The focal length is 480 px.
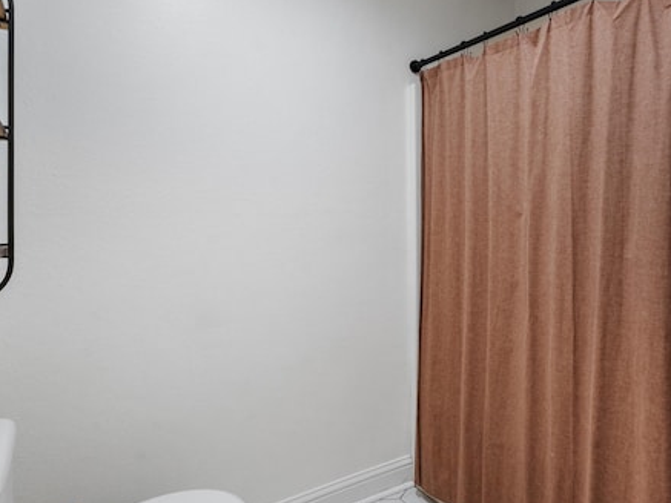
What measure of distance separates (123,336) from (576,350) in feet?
4.86

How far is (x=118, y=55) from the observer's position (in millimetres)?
1609

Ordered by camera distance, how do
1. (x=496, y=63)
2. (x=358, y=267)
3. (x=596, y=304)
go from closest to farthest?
(x=596, y=304) → (x=496, y=63) → (x=358, y=267)

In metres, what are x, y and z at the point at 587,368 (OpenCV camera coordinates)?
(0.81, 0.37, 1.48)

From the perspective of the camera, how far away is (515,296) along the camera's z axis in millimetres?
1737

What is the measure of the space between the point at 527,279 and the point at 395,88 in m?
1.06

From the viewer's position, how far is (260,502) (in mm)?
1917

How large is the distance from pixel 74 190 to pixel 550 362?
64.4 inches

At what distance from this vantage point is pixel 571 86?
1.48 meters

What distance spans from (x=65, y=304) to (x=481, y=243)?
4.79 ft

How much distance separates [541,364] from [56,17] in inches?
75.6

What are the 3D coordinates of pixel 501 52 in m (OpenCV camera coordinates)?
(0.63, -0.76, 1.75)

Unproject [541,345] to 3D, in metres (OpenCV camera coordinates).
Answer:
(0.72, 0.33, 1.64)

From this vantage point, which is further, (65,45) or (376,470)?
(376,470)

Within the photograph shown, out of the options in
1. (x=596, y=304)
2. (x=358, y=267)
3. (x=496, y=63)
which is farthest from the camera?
(x=358, y=267)

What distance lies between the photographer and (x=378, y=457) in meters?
2.20

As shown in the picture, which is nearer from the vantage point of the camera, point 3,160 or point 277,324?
point 3,160

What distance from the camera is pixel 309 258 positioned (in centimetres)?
198

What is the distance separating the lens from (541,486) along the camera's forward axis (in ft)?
5.42

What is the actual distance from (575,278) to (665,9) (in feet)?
2.67

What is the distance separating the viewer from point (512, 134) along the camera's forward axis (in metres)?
1.73

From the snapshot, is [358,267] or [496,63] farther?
[358,267]

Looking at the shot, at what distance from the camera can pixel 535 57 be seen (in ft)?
5.26
